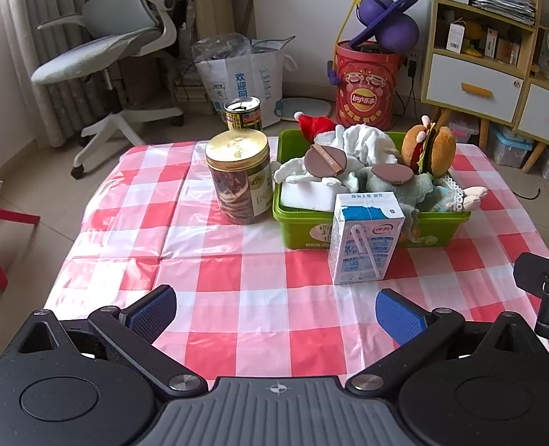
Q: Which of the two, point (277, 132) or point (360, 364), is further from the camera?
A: Point (277, 132) is further away.
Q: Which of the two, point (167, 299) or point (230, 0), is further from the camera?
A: Point (230, 0) is further away.
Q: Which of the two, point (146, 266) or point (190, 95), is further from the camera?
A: Point (190, 95) is further away.
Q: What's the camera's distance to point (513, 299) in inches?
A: It's about 12.0 in away.
